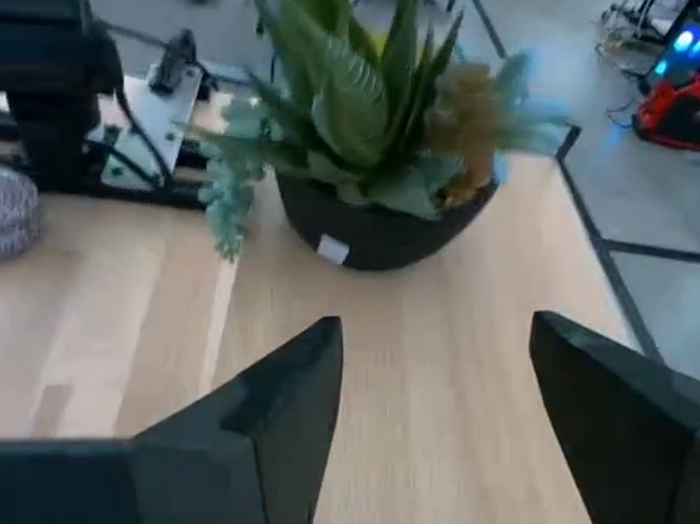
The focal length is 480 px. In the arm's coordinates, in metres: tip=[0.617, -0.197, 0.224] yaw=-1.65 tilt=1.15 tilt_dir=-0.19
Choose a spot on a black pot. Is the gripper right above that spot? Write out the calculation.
Black pot: pixel (381, 232)
Spot straight below the gripper: (367, 467)
Offset right in the image ~ -0.005 m, ignoring height (the point only appears right of the landing spot because of the viewpoint)
Offset up in the image ~ 0.086 m
Image right, in the arm's axes = (cos(yaw), sin(yaw)) = (cos(-1.65), sin(-1.65)) = (-0.079, -0.997)
Image up, in the arm's axes = (-sin(yaw), cos(yaw)) = (0.997, -0.079)
Move = offset right * image right + offset up * image up = -0.005 * (-0.079, -0.997) + 0.086 * (0.997, -0.079) = (0.086, -0.002) m
Goal = tip + move = (0.617, -0.197) + (0.086, -0.002) = (0.703, -0.199) m
Distance to move = sqrt(0.086**2 + (-0.002)**2) = 0.086 m
Lined up (within 0.02 m)? 0.086 >= 0.02, so no
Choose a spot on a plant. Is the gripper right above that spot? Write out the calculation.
Plant: pixel (366, 96)
Spot straight below the gripper: (367, 467)
Offset right in the image ~ -0.023 m
Offset up in the image ~ 0.100 m
Image right, in the arm's axes = (cos(yaw), sin(yaw)) = (cos(-1.65), sin(-1.65)) = (-0.079, -0.997)
Image up, in the arm's axes = (-sin(yaw), cos(yaw)) = (0.997, -0.079)
Move = offset right * image right + offset up * image up = -0.023 * (-0.079, -0.997) + 0.100 * (0.997, -0.079) = (0.102, 0.015) m
Goal = tip + move = (0.617, -0.197) + (0.102, 0.015) = (0.719, -0.182) m
Distance to move = sqrt(0.102**2 + 0.015**2) = 0.103 m
Lined up (within 0.02 m)? 0.103 >= 0.02, so no
